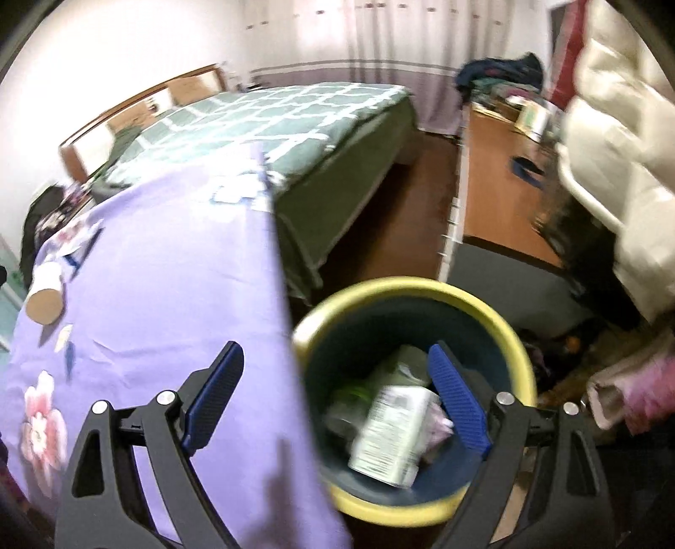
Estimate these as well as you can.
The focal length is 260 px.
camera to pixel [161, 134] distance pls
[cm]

144.8

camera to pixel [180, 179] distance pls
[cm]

35.7

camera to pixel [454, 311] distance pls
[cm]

25.4

